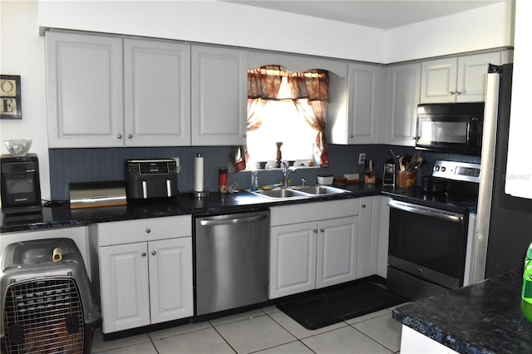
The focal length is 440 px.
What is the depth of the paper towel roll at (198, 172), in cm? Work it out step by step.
Endpoints: (199, 153), (198, 192)
Real span ~ 30.6 cm
Span in the image = sqrt((199 - 198)**2 + (192 - 153)**2) = 39 px
Distance = focal length * real span / span in the image = 440 * 30.6 / 39 = 345.2 cm
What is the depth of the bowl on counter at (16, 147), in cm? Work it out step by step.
Endpoints: (4, 144), (32, 143)
Real span ~ 18.2 cm
Span in the image = sqrt((32 - 4)**2 + (144 - 143)**2) = 28 px
Distance = focal length * real span / span in the image = 440 * 18.2 / 28 = 286.0 cm
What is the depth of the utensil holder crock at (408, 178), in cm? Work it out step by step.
Endpoints: (397, 179), (416, 179)
Real span ~ 18.1 cm
Span in the image = 416 - 397 = 19 px
Distance = focal length * real span / span in the image = 440 * 18.1 / 19 = 419.2 cm
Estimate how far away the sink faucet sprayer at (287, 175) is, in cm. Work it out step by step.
Endpoints: (286, 161), (285, 187)
Real span ~ 24.2 cm
Span in the image = sqrt((286 - 285)**2 + (187 - 161)**2) = 26 px
Distance = focal length * real span / span in the image = 440 * 24.2 / 26 = 409.5 cm
